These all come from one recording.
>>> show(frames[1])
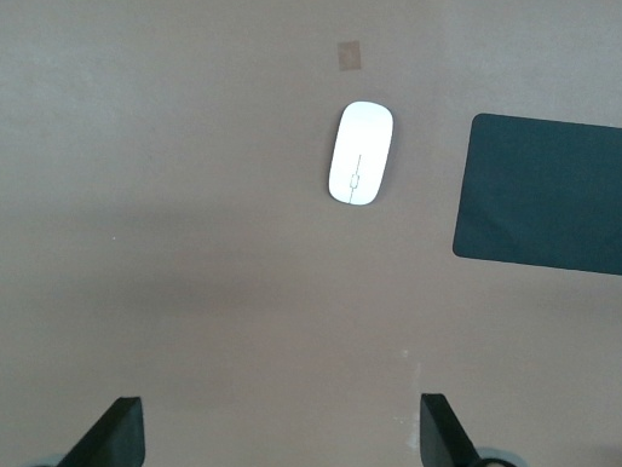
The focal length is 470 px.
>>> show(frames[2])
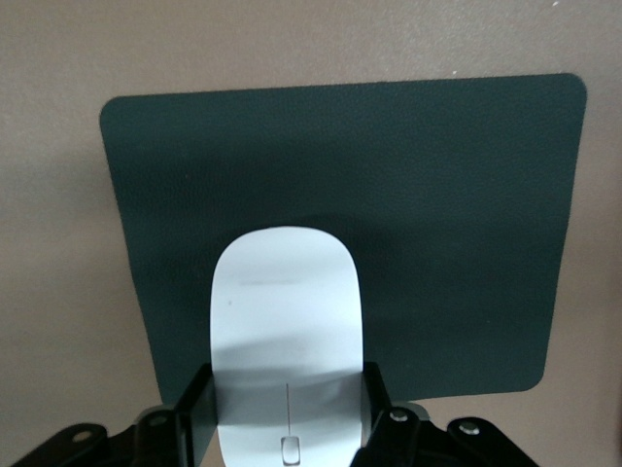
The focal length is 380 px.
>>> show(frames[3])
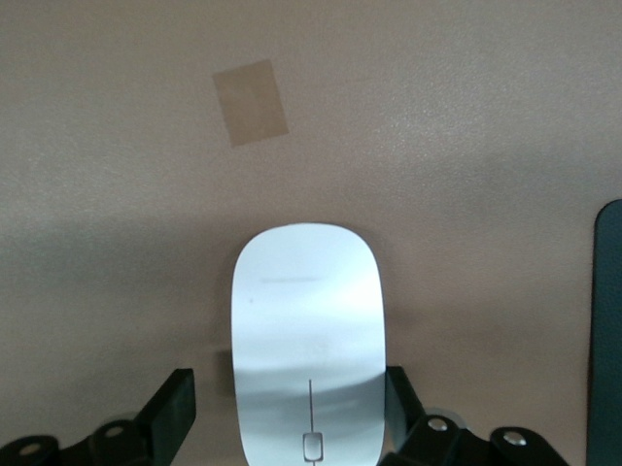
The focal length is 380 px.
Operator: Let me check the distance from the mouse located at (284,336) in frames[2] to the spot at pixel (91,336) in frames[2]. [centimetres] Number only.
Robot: 10.9
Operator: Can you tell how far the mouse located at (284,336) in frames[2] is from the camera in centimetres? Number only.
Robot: 14.4
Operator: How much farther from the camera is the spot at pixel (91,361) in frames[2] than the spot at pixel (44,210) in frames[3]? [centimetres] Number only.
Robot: 4.0
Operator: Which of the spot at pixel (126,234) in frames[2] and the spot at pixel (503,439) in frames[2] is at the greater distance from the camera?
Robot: spot at pixel (126,234) in frames[2]
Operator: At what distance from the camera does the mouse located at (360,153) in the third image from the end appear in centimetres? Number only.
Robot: 51.1
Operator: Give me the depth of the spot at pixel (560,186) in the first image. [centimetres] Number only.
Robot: 51.6
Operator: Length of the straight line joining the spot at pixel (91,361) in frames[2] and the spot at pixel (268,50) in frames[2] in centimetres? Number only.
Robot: 17.3
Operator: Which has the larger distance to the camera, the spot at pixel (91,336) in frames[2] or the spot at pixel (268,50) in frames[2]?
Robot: spot at pixel (91,336) in frames[2]
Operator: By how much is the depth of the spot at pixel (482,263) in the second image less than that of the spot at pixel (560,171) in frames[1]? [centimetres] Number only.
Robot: 33.1
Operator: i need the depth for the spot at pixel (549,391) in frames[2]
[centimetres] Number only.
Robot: 20.7
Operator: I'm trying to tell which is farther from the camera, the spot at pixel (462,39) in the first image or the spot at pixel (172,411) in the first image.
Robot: spot at pixel (172,411) in the first image
